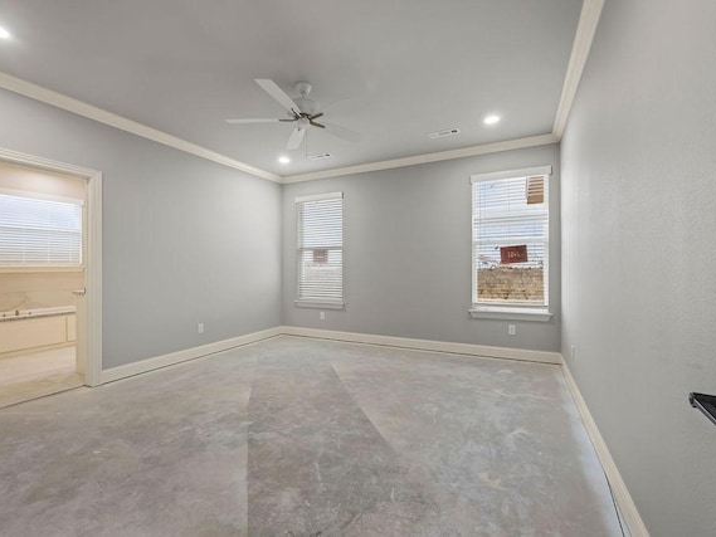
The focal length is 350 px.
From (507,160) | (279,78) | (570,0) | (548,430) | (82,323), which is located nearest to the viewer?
(570,0)

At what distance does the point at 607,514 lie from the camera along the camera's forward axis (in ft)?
5.46

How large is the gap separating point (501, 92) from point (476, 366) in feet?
9.56

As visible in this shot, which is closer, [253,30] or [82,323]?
[253,30]

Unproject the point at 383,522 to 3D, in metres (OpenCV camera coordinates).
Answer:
(0.12, 1.18, 1.63)

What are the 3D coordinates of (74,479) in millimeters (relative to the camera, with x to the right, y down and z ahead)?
(-1598, 1193, 1984)

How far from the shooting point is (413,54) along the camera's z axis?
8.65 feet

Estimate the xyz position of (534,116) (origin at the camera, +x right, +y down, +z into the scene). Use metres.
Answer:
(1.86, -1.61, 3.70)

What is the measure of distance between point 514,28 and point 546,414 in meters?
2.85

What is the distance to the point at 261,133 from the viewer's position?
4.10 meters

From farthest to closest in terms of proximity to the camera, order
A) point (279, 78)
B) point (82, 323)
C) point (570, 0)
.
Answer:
point (82, 323), point (279, 78), point (570, 0)

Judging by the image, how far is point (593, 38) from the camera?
7.46 feet

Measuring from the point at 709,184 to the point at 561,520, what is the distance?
1566 mm

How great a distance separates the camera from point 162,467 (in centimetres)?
210

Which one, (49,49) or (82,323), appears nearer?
(49,49)

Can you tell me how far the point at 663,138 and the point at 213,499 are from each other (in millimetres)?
2537

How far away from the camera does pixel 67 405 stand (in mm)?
3058

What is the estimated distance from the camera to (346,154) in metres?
4.91

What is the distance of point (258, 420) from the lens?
273cm

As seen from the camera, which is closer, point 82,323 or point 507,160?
point 82,323

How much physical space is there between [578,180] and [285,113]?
279 centimetres

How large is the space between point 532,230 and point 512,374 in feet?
5.86

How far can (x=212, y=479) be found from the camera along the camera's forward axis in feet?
6.48
